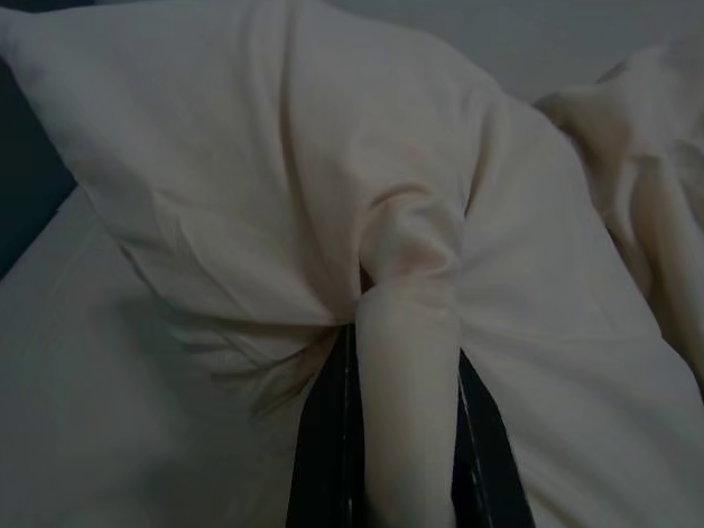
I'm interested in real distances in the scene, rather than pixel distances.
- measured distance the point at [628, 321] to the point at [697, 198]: 8.7 cm.
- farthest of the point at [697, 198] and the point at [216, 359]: The point at [697, 198].
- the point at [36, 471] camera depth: 23.5 cm.
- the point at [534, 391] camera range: 11.6 cm.
